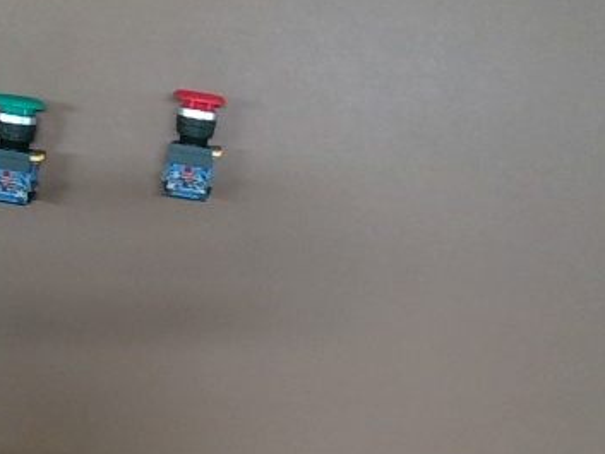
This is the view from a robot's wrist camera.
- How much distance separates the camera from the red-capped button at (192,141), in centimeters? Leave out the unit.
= 49.8
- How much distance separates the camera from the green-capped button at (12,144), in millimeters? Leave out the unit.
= 487
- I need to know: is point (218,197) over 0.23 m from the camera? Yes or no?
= Yes
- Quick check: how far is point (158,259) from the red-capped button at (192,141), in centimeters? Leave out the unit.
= 10.1
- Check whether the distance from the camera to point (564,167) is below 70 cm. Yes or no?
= Yes
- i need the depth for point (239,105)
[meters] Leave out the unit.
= 0.515
